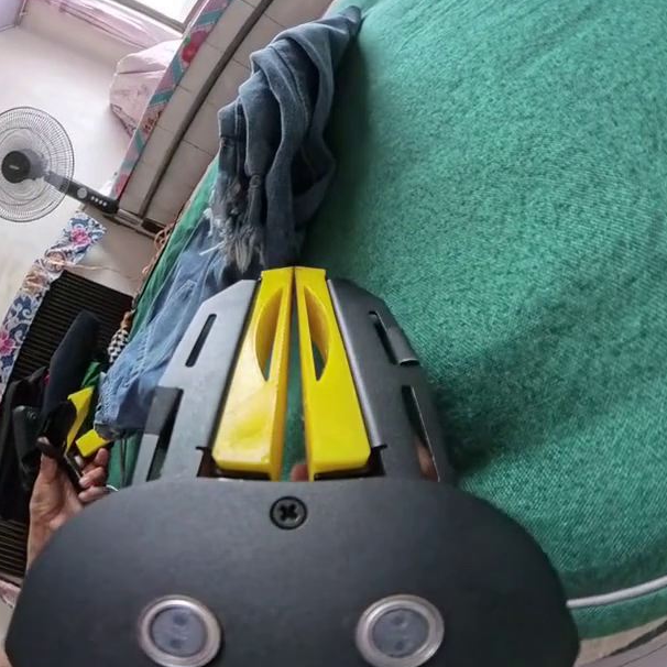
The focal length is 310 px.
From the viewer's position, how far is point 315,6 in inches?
34.14

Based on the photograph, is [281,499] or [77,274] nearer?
[281,499]

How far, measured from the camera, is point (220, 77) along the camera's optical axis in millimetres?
1095

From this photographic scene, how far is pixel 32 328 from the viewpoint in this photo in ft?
3.47

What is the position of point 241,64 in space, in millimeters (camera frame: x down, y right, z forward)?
(-1266, -417, 1058)

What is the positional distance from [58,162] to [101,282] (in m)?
0.72

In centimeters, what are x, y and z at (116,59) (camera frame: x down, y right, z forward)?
(-318.1, -258.1, 211.1)

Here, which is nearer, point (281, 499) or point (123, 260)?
point (281, 499)

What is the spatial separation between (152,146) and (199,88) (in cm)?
45.8

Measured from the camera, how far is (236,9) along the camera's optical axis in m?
0.82

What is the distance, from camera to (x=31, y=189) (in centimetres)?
93.5

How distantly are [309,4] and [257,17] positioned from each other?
0.25 meters

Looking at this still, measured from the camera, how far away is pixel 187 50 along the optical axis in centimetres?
94.1

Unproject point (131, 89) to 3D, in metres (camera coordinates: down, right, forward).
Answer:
(-2.135, -1.806, 1.806)

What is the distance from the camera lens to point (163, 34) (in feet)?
6.77

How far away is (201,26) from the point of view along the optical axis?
2.825 ft

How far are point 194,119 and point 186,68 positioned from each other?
28.2 centimetres

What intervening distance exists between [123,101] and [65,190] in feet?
5.80

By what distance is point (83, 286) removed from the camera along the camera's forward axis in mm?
1329

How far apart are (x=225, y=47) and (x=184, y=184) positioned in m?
0.85
